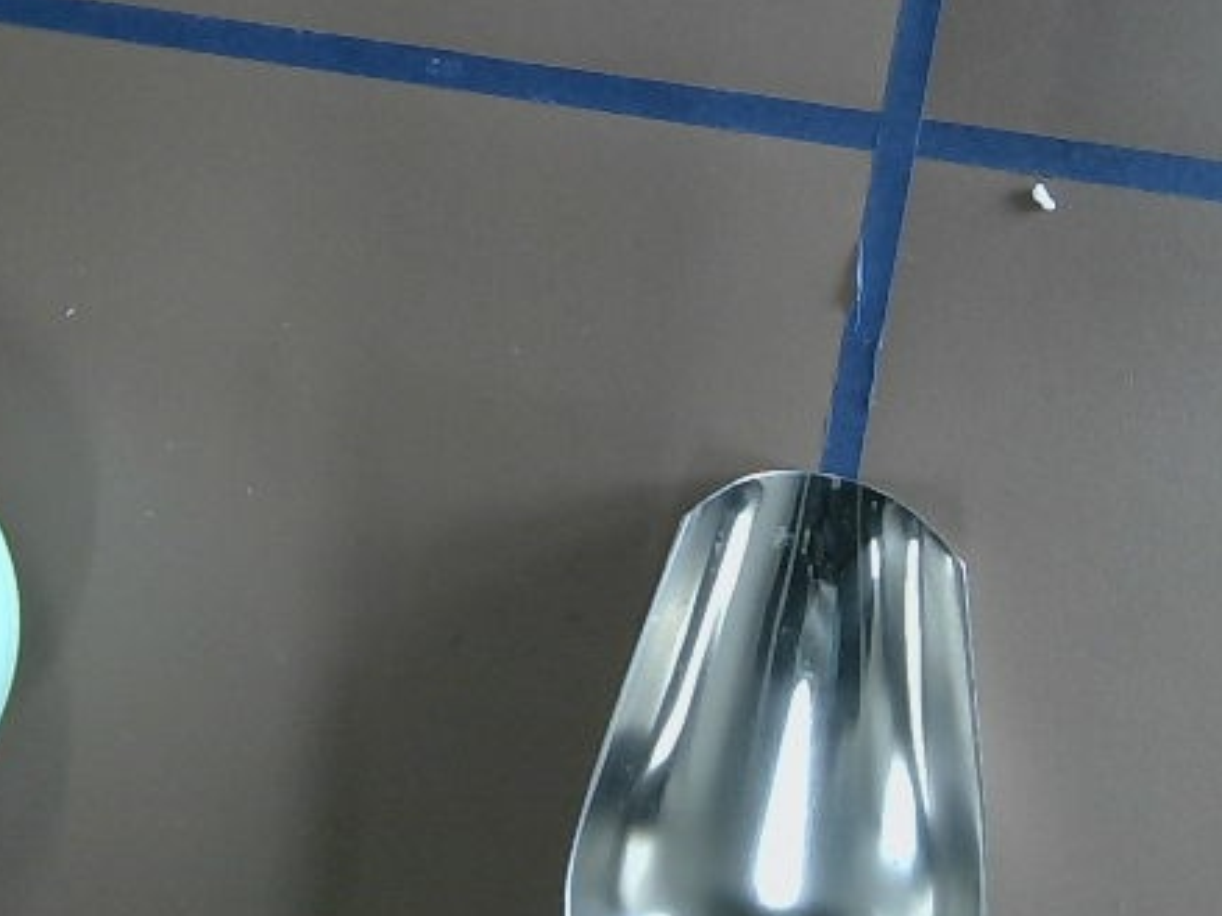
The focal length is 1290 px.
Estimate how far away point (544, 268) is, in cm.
34.3
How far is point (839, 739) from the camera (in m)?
0.310
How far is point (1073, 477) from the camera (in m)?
0.330
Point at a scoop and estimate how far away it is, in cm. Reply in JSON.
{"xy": [775, 867], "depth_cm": 30.9}
